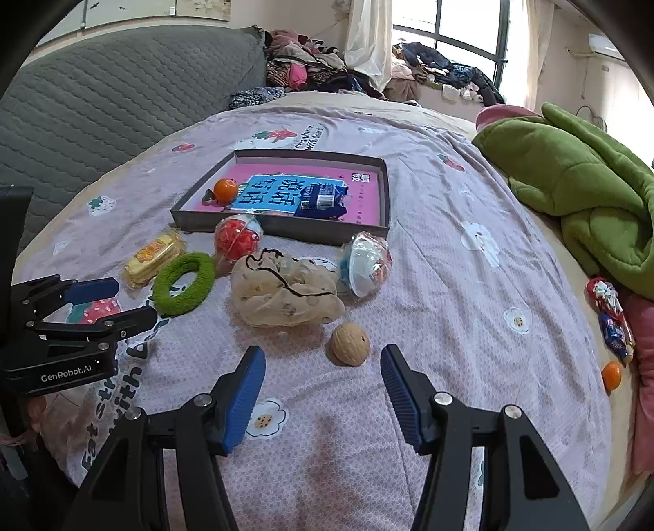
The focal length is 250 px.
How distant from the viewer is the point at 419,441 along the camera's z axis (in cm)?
6.1

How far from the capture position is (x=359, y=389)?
0.18m

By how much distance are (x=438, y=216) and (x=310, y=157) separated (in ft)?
0.85

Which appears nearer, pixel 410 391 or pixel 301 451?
pixel 410 391

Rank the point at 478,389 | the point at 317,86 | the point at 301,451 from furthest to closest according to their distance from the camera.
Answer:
the point at 317,86, the point at 478,389, the point at 301,451

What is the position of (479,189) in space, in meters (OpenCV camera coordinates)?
(0.329, -0.206, 0.432)

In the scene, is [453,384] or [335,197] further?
[335,197]

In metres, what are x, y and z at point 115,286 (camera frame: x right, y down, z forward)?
(-0.199, 0.001, 0.176)

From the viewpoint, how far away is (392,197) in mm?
382

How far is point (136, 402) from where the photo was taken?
0.15 m

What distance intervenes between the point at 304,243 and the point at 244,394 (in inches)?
9.16

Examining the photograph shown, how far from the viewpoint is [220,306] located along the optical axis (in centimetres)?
22.4

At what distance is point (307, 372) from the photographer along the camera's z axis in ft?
0.61

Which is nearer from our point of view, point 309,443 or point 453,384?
point 309,443

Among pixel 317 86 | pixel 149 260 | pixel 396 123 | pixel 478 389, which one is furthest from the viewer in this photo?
pixel 317 86

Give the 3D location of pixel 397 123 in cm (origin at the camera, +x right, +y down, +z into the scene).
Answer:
(24.4, -54.2, 68.5)

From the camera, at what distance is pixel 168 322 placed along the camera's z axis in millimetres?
211

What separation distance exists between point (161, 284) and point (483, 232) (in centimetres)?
44.3

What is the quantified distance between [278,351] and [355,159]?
380 millimetres

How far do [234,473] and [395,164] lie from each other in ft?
1.82

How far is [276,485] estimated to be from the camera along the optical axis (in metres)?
0.13

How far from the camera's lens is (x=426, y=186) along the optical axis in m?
0.41

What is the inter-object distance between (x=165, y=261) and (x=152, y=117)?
84.2 cm
